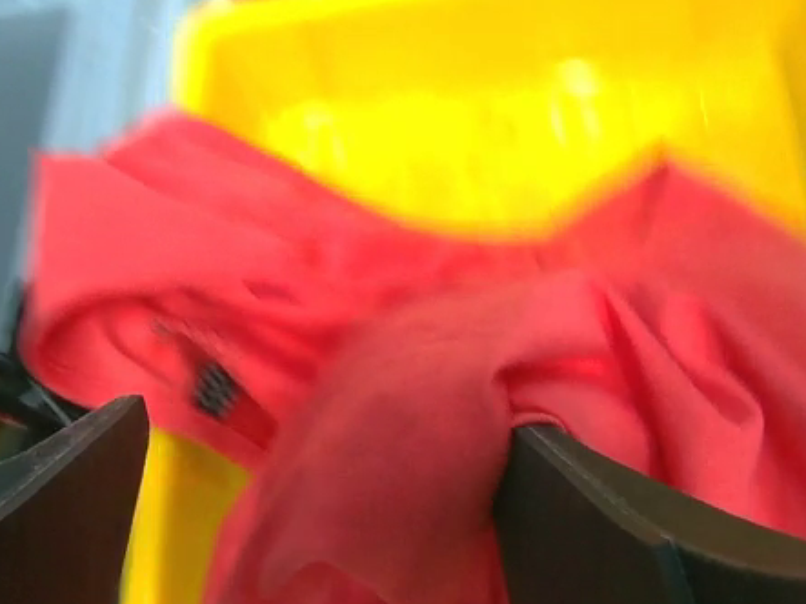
- In which lateral direction, left or right, does the red garment seen at (781,352) sit relative to the gripper?
- Right
- Robot self-check: advance 10 millimetres in gripper direction; still short of the red garment seen at (781,352)? Answer yes or no.
- Yes
